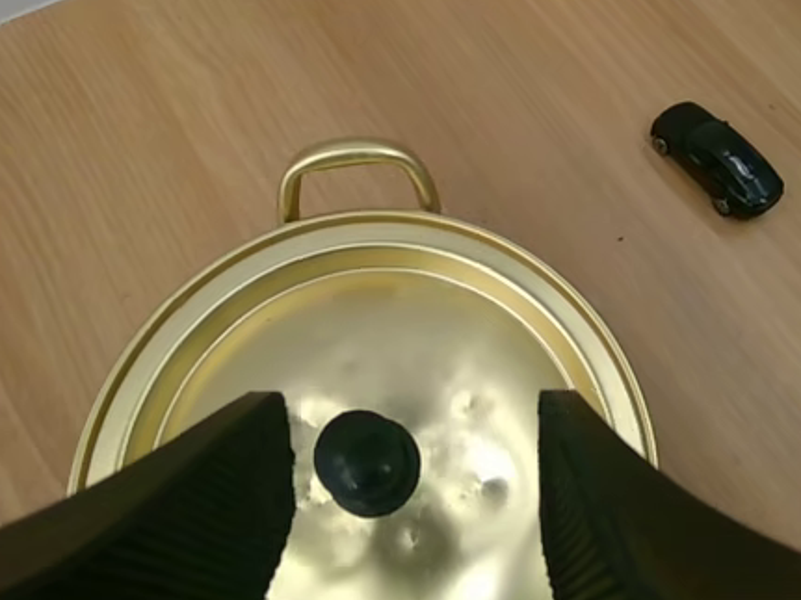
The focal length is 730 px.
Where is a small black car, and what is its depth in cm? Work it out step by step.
Location: (718, 158)
Edges: (667, 110), (768, 211)
Size in pixels = sqrt((768 - 667)^2 + (211 - 110)^2) = 143 px
Actual size ≈ 6.6 cm
Depth = focal length * actual size / size in pixels = 730 * 6.6 / 143 = 33.7 cm
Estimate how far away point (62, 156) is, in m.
0.337
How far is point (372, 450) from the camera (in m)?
0.186
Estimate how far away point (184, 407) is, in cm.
22.2
